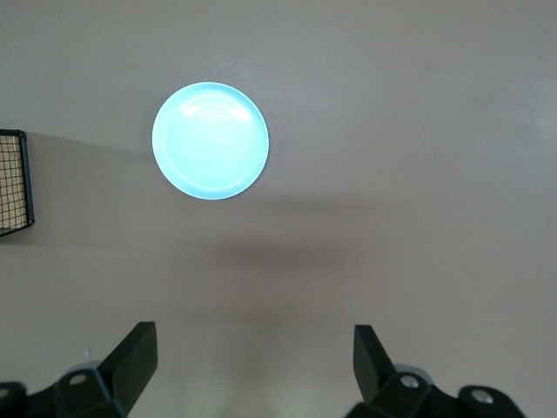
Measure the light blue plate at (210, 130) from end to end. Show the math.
Actual size: about 18.8 cm
Edge pixels: (152, 140), (268, 140)
Size in pixels = 268 - 152 = 116 px
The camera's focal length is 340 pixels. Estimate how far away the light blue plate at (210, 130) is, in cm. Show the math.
Depth = focal length * actual size / size in pixels = 340 * 18.8 / 116 = 55.1 cm
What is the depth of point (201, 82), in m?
0.538
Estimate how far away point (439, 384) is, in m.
0.670
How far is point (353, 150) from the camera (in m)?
0.569
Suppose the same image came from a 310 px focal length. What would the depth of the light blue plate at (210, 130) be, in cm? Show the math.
Depth = focal length * actual size / size in pixels = 310 * 18.8 / 116 = 50.2 cm
